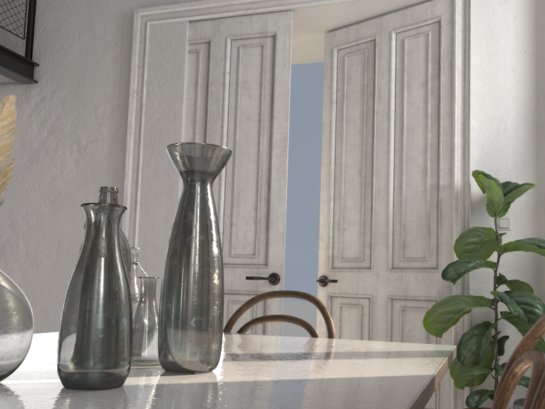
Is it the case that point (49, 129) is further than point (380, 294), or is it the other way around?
point (49, 129)

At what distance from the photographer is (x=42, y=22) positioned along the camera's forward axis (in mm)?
4981

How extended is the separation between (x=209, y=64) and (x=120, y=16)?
33.3 inches

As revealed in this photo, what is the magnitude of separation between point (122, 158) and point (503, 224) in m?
2.67

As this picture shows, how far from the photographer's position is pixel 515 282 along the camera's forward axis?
3.29 metres

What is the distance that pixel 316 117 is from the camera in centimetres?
4465

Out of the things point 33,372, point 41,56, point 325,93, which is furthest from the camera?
point 41,56

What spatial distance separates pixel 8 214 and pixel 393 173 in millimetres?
2947

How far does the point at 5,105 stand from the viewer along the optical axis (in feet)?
3.29

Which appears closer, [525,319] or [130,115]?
[525,319]

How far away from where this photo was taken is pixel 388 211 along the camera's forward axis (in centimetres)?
403

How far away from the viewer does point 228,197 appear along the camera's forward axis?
14.0ft

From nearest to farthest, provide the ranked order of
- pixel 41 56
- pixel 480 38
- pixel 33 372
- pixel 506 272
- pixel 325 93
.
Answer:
pixel 33 372
pixel 506 272
pixel 480 38
pixel 325 93
pixel 41 56

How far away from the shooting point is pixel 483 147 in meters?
3.71

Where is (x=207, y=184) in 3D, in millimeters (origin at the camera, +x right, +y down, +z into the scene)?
(-111, -33, 1078)

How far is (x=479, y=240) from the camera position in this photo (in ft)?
11.3

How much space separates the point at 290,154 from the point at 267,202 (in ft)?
136

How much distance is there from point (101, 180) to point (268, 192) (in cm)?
130

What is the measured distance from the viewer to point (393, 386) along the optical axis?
0.94 meters

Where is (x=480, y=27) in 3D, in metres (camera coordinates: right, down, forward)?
(1.28, -1.08, 3.81)

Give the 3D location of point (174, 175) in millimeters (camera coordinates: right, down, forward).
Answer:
(-688, -205, 4395)

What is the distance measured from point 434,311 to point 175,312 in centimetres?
267

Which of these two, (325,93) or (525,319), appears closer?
(525,319)
